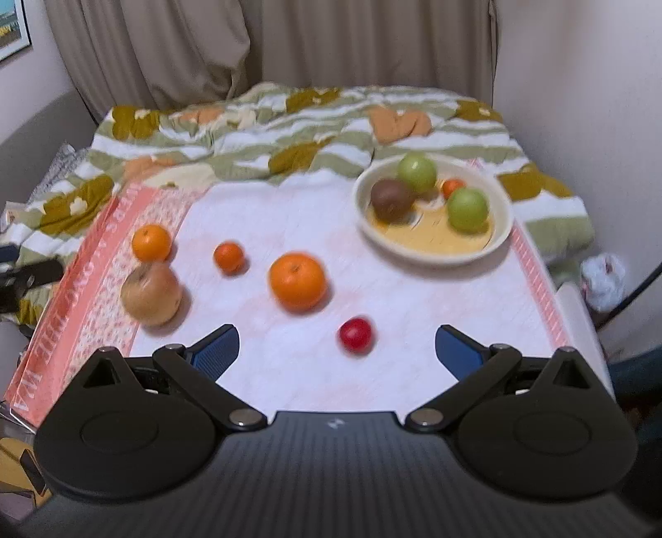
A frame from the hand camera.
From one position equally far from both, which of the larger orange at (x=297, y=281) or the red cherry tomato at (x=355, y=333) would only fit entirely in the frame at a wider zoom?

the larger orange

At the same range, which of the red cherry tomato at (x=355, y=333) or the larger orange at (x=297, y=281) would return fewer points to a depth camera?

the red cherry tomato

